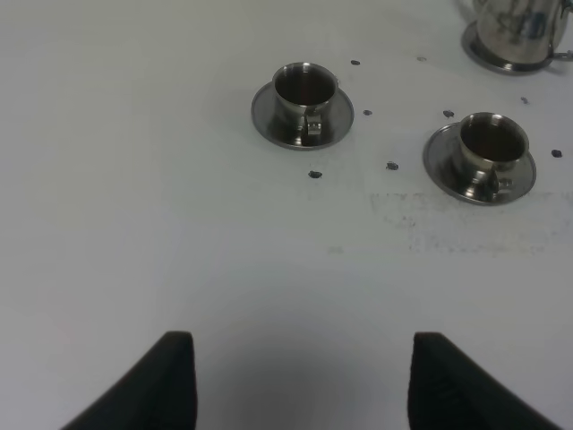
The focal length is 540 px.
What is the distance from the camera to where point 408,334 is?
1.309ft

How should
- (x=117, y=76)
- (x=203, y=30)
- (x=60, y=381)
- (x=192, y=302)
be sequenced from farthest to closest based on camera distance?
(x=203, y=30) → (x=117, y=76) → (x=192, y=302) → (x=60, y=381)

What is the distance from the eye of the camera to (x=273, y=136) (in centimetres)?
50.5

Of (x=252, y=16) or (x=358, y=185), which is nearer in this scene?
(x=358, y=185)

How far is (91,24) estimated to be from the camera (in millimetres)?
596

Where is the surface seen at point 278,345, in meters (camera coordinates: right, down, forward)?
(-0.009, 0.091, 0.388)

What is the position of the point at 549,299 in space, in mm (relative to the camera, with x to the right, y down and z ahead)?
(199, 63, 423)

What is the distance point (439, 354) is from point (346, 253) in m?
0.332

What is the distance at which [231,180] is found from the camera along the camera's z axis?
0.478 m

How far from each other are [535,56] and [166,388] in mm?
603

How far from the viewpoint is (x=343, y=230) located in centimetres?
45.3

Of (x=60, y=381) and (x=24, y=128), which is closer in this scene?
(x=60, y=381)

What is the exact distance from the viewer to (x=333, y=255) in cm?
43.7

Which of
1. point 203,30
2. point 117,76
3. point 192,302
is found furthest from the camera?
point 203,30

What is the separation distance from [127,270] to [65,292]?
46 mm

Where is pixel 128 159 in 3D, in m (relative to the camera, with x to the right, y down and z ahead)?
(-0.145, -0.053, 0.485)

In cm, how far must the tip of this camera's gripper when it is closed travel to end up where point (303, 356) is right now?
26.9

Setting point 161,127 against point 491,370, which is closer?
point 491,370

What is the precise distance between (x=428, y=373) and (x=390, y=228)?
0.353 m

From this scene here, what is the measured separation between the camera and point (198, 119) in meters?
0.520

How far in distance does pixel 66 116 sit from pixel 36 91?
48 mm

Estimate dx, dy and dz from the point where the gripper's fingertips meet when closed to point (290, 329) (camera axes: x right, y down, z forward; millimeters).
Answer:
(-4, 51, 273)

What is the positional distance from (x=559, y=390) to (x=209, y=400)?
0.240m

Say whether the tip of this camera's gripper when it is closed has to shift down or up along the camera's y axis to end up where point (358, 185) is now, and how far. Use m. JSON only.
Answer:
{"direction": "up", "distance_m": 0.059}

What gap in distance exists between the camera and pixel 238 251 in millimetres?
434

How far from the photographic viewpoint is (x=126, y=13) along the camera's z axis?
611 mm

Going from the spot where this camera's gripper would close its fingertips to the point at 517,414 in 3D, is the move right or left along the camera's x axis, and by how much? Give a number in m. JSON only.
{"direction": "right", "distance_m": 0.032}
